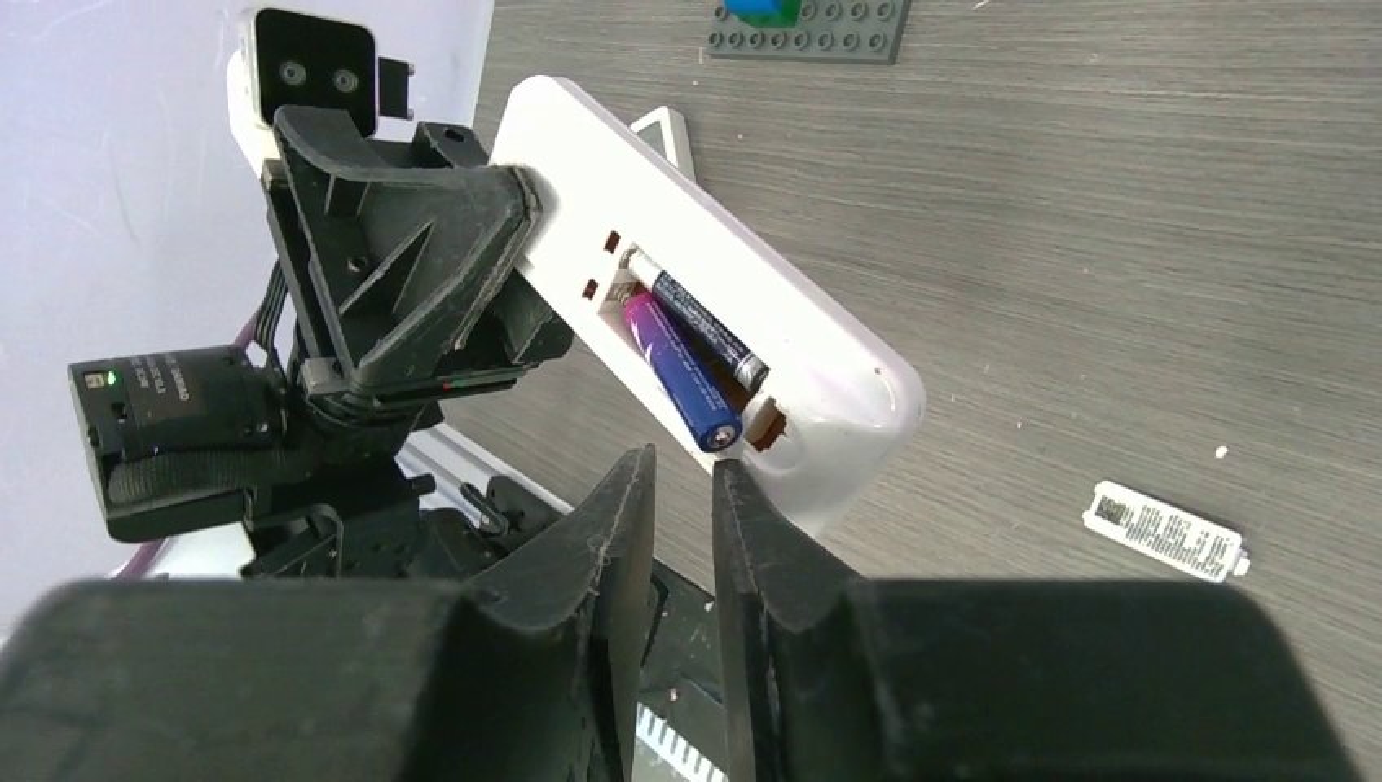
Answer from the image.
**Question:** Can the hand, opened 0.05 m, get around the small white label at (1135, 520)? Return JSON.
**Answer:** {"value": true}

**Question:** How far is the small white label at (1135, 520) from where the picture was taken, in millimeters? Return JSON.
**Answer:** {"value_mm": 312}

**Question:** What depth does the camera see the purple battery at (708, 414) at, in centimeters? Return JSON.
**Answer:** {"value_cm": 14.8}

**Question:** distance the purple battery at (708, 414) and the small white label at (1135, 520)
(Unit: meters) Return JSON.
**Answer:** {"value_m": 0.258}

